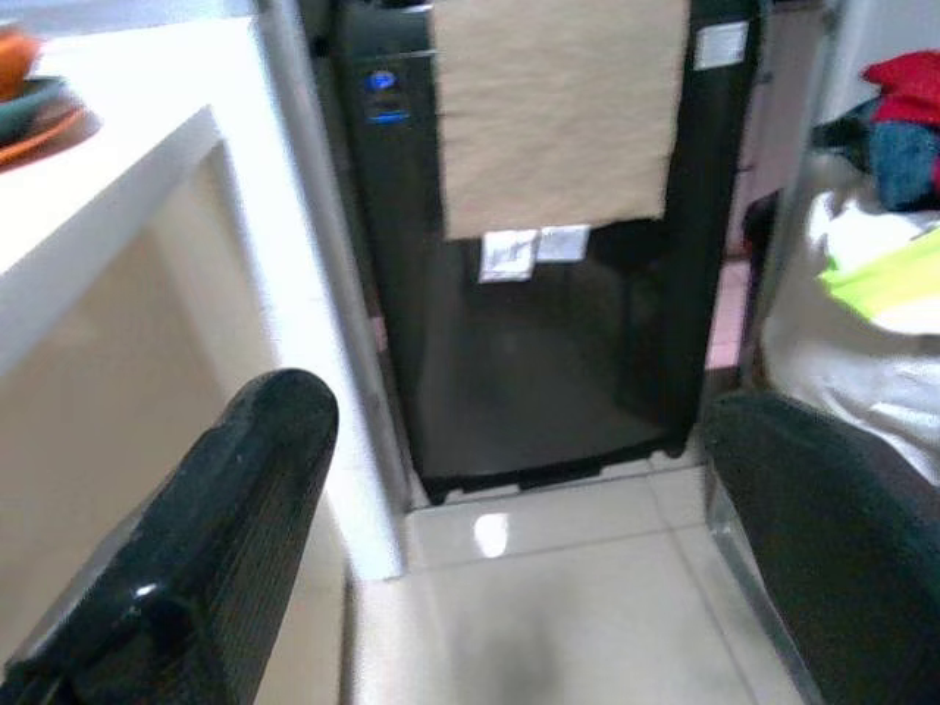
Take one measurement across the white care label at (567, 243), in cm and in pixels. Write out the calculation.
Physical size ≈ 6.8 cm
Edges: (538, 243), (586, 243)
Apparent size = 586 - 538 = 48 px
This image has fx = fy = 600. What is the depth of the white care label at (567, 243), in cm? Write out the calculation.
Distance = focal length · physical size / apparent size = 600 · 6.8 / 48 = 85.0 cm
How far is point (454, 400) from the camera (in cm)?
98.9
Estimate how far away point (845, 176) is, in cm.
56.0
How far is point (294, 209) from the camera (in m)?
0.628
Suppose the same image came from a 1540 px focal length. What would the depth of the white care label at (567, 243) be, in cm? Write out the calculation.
Distance = focal length · physical size / apparent size = 1540 · 6.8 / 48 = 218.2 cm
